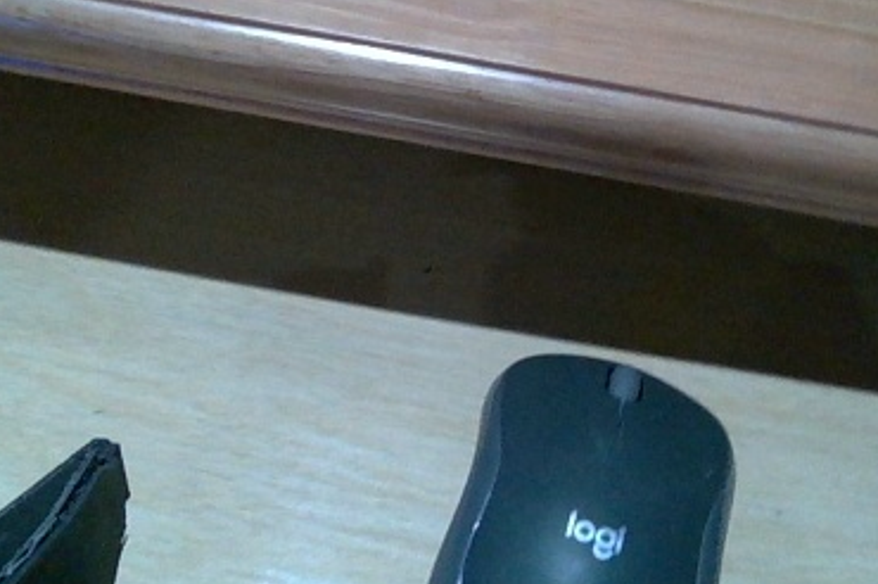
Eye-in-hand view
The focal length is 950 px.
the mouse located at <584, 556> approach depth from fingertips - 4.9 cm
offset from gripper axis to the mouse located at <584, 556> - Right by 2.2 cm, down by 6.5 cm
